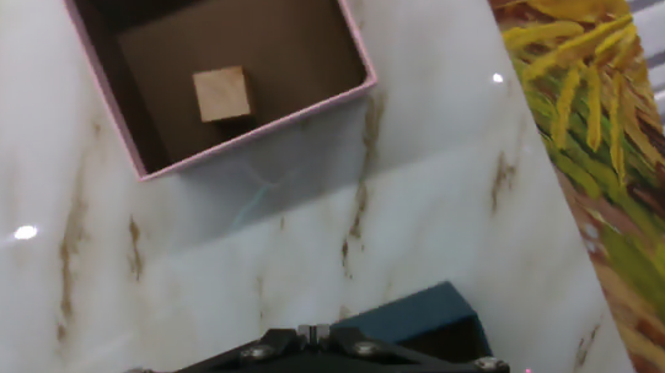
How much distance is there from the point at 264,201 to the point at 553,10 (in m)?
0.231

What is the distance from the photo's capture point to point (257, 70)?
37.0cm

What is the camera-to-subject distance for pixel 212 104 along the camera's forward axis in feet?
1.119

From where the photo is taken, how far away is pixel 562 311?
38.7 centimetres

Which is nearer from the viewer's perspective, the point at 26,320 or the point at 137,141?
the point at 137,141

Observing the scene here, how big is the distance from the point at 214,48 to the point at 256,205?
0.358 feet

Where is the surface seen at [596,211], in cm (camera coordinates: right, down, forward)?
(18.0, 1.7, 38.3)

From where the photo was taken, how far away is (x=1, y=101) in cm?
37.1

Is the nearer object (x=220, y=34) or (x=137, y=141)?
(x=137, y=141)

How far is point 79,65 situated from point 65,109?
0.031m

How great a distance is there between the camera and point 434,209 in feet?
1.251

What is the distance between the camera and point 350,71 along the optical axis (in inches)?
14.57

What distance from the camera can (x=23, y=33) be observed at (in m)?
0.368

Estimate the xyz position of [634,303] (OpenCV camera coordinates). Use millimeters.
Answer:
(208, 81, 388)

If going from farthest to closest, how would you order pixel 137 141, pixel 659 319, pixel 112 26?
pixel 659 319 → pixel 112 26 → pixel 137 141

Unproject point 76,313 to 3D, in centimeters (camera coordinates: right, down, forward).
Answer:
(-17.7, 8.8, 38.4)

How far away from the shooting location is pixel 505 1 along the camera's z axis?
0.370 meters

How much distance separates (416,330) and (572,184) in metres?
0.155

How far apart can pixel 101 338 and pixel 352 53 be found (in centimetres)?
26.0

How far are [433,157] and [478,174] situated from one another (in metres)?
0.033

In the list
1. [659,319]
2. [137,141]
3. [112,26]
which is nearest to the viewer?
[137,141]

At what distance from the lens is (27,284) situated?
15.01 inches
